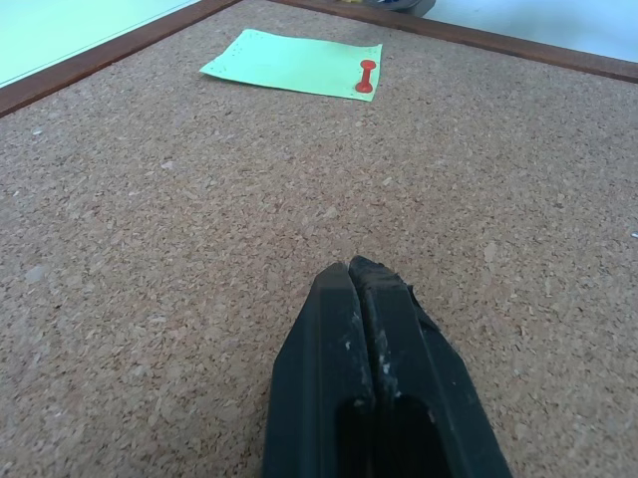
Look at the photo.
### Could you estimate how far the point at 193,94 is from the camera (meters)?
~0.167 meters

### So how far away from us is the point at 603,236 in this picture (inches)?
~4.6 inches

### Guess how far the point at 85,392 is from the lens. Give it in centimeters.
~8.6 centimeters

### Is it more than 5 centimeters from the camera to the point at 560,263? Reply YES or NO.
YES

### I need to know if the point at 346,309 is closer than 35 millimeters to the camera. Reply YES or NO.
NO

